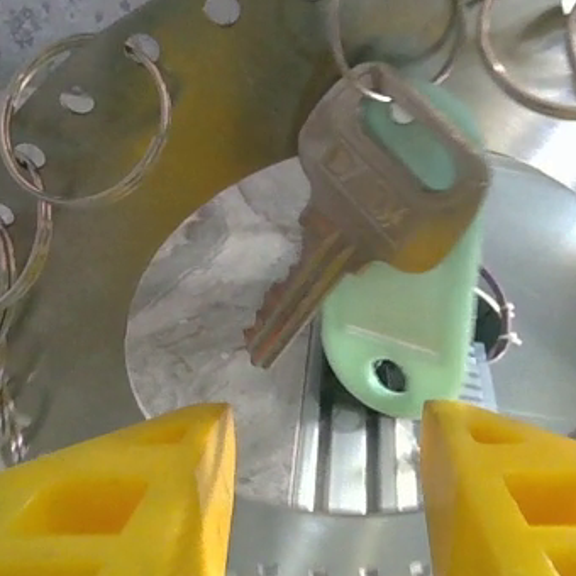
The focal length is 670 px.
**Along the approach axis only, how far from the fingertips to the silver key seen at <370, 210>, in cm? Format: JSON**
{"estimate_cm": 1.6}

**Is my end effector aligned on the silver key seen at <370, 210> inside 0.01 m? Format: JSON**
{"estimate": false}

